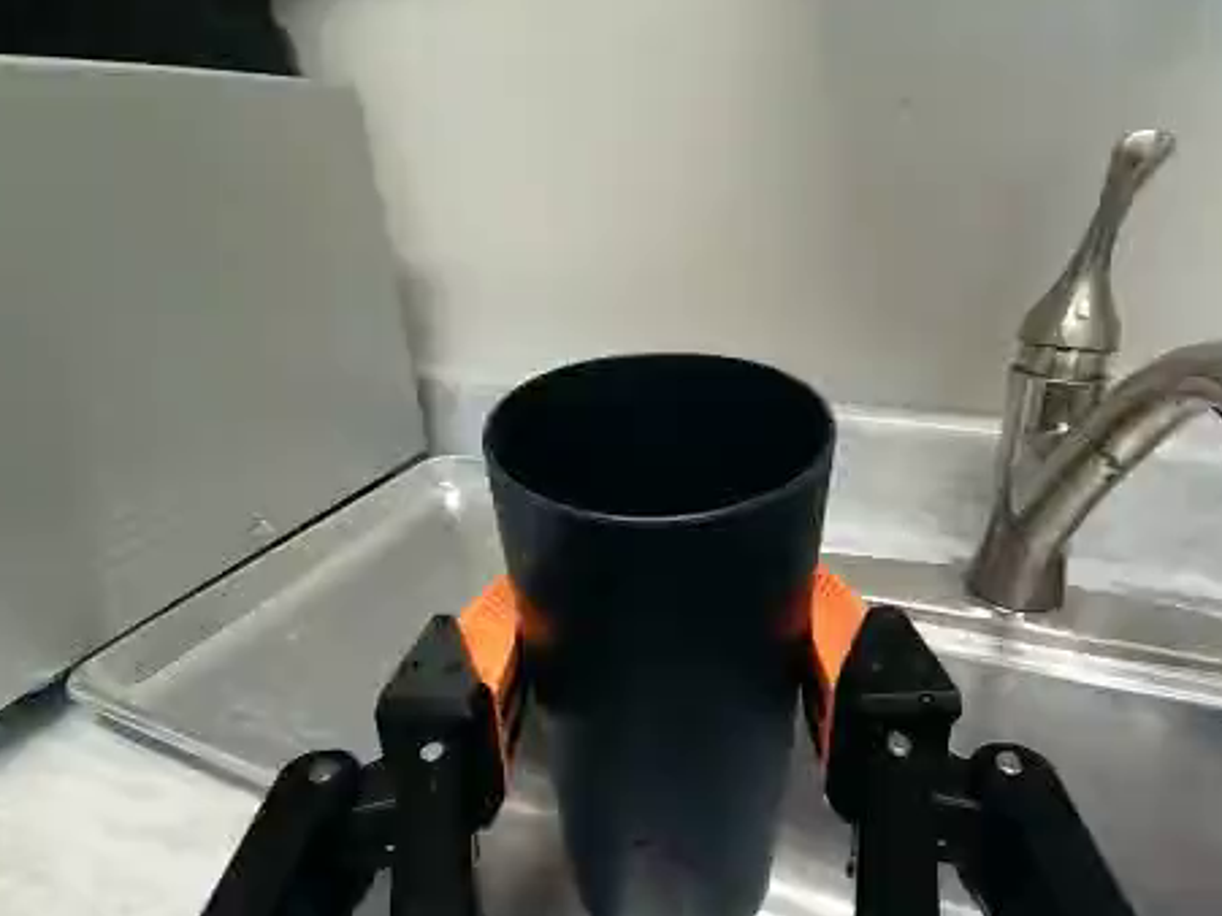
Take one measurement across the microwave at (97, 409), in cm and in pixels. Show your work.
Physical span ≈ 30.5 cm
Edges: (97, 63), (97, 646)
Apparent span = 646 - 63 = 583 px
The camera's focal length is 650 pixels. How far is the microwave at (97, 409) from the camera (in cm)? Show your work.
Depth = focal length * physical span / apparent span = 650 * 30.5 / 583 = 34.0 cm
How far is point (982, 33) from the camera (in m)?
0.384
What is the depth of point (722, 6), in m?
0.424
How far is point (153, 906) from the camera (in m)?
0.258
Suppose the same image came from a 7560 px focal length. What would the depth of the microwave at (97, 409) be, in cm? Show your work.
Depth = focal length * physical span / apparent span = 7560 * 30.5 / 583 = 395.5 cm
